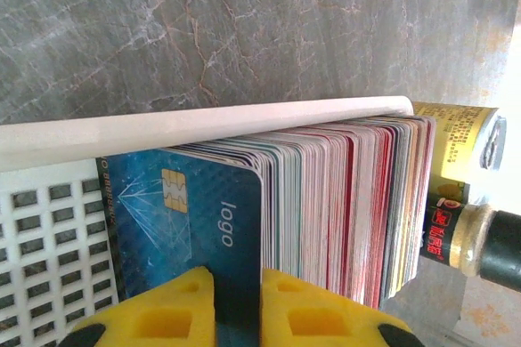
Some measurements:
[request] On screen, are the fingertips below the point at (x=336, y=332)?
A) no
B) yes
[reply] A
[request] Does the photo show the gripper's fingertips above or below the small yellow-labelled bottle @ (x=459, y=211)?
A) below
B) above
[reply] A
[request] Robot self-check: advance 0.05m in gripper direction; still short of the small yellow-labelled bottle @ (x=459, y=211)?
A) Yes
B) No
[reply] A
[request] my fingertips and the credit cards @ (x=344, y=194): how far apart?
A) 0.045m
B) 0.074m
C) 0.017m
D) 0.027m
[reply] A
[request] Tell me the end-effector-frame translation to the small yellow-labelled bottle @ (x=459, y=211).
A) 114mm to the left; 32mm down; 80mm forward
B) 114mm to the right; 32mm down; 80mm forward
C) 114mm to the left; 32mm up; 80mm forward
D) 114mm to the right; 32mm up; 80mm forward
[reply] B
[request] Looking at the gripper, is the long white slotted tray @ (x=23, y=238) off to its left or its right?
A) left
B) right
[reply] A
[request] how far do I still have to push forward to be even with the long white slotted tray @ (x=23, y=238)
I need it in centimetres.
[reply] 1.1cm
